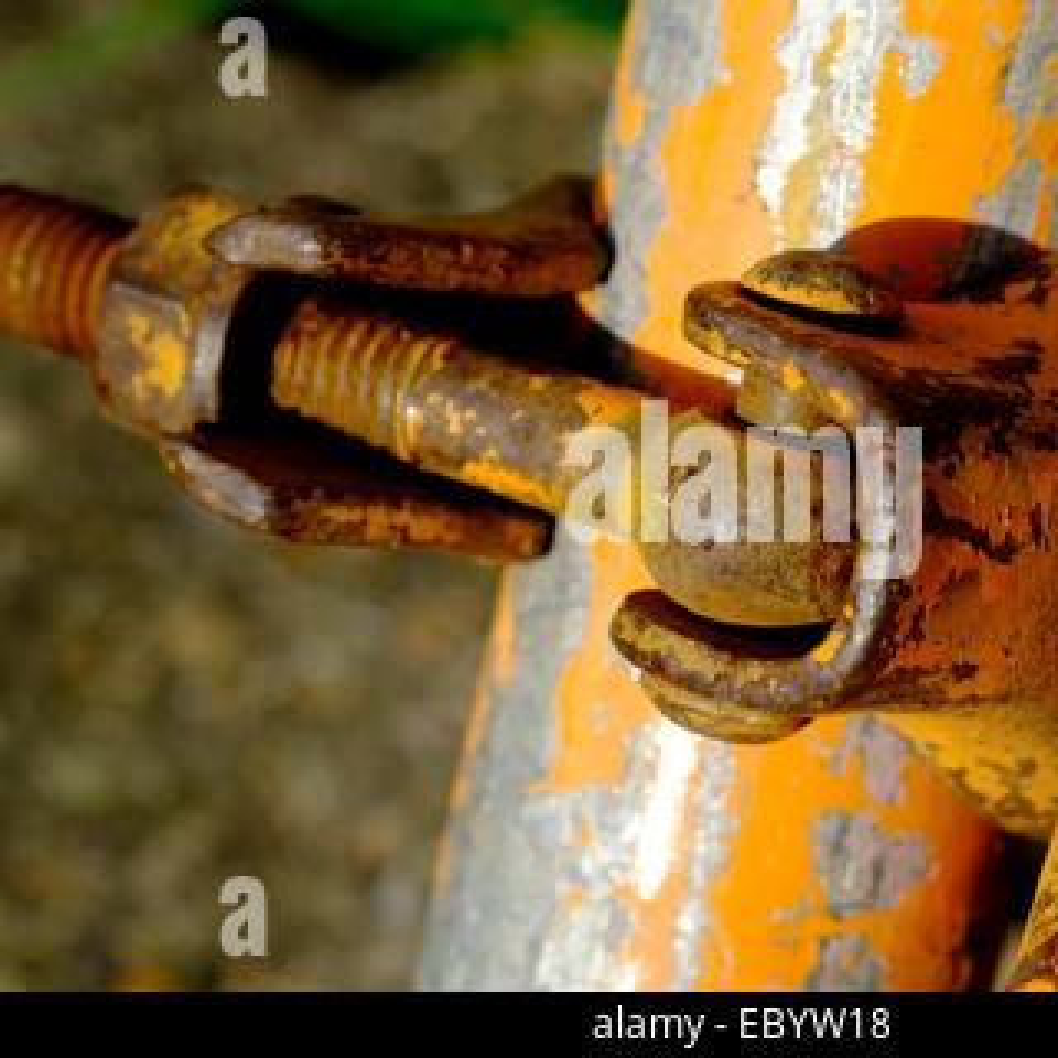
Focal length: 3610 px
Q: What would a ruler say the hexagonal nut at (170, 315) is, lengthwise? No need to be exact.
A: 1 inch
